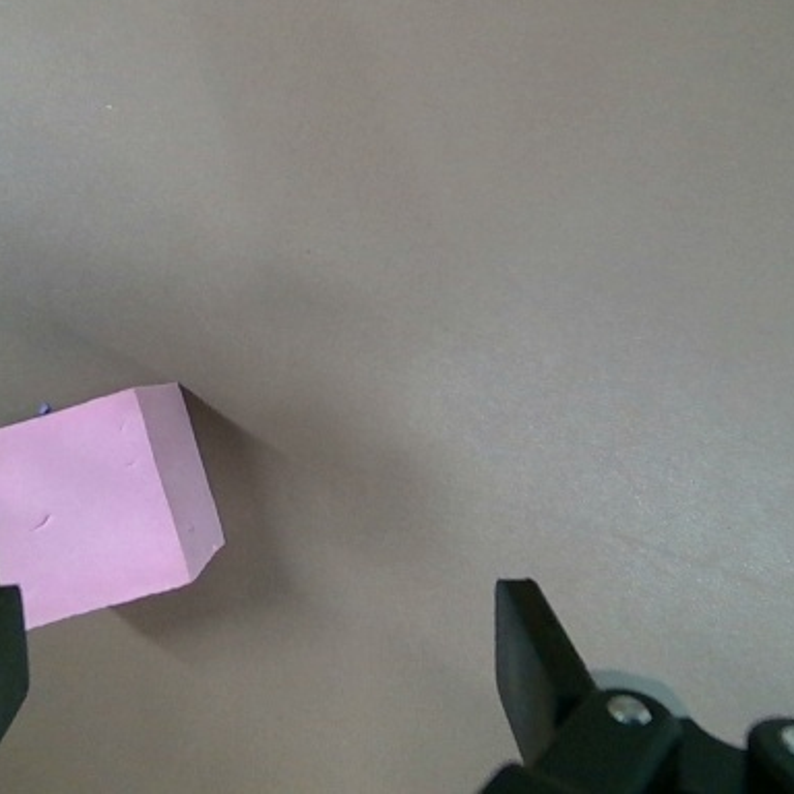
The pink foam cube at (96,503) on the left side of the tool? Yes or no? Yes.
